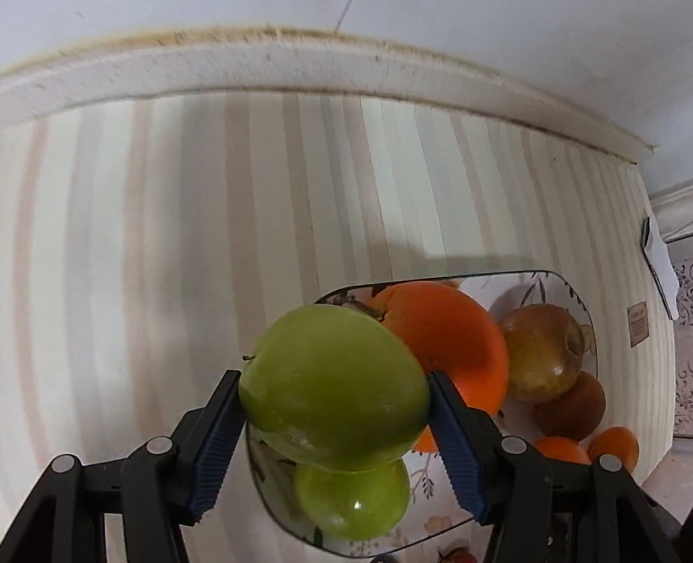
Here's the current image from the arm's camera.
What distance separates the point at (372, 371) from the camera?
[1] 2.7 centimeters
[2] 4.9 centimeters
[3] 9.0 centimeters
[3]
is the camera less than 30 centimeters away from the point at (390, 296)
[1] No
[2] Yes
[2]
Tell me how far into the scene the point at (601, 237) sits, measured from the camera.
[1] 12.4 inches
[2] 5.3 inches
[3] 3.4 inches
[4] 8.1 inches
[1]
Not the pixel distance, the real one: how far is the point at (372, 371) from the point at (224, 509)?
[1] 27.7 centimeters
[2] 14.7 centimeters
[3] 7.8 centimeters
[2]
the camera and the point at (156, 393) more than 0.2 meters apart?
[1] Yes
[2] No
[2]
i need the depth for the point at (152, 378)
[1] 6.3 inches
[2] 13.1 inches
[1]
